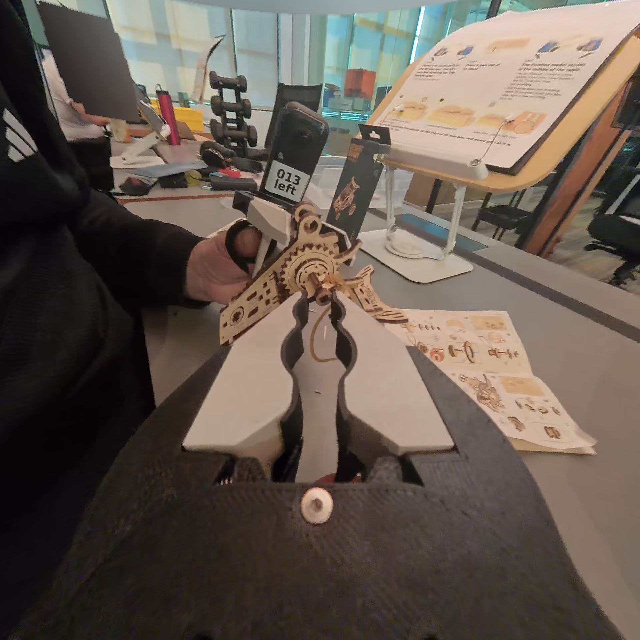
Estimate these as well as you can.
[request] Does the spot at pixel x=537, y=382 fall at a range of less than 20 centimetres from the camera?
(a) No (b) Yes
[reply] a
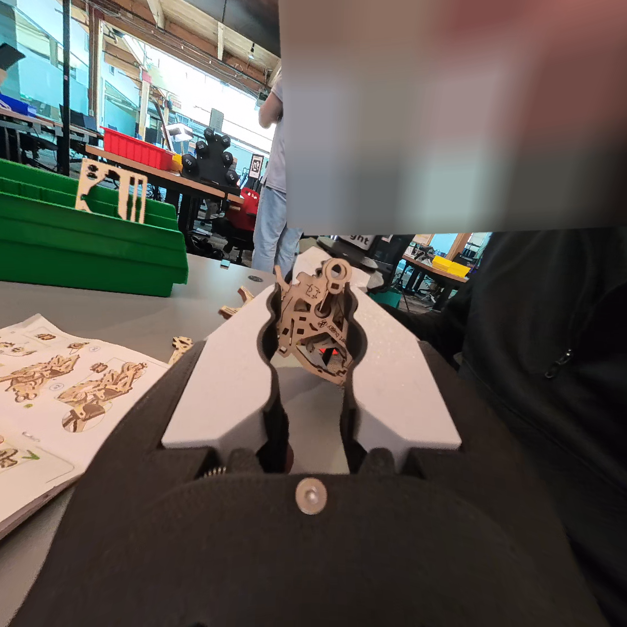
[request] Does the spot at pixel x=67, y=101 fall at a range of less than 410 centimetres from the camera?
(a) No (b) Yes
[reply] b
